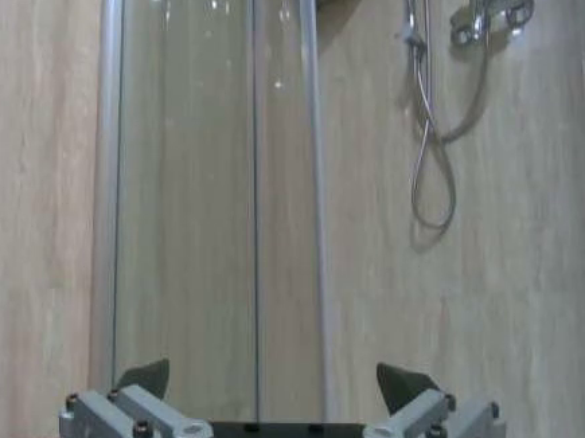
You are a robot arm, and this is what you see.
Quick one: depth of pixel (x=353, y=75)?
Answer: About 1.513 meters
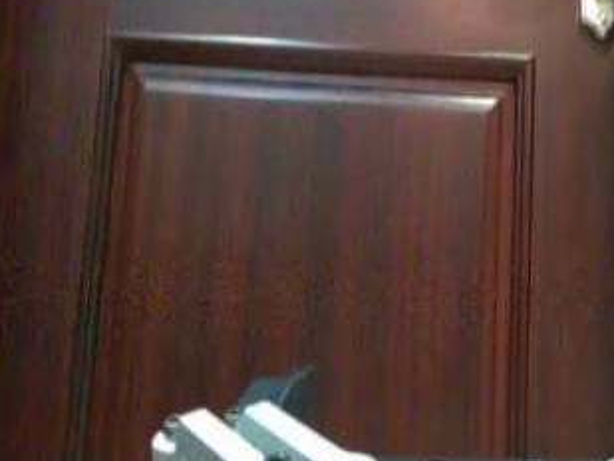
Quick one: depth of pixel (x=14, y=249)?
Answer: About 0.676 meters
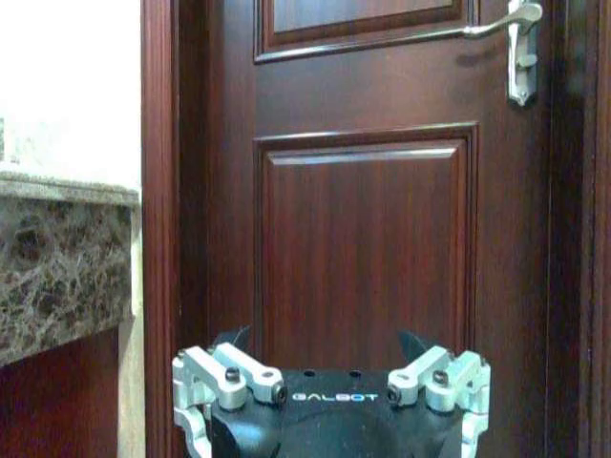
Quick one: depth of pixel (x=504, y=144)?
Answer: About 0.534 meters
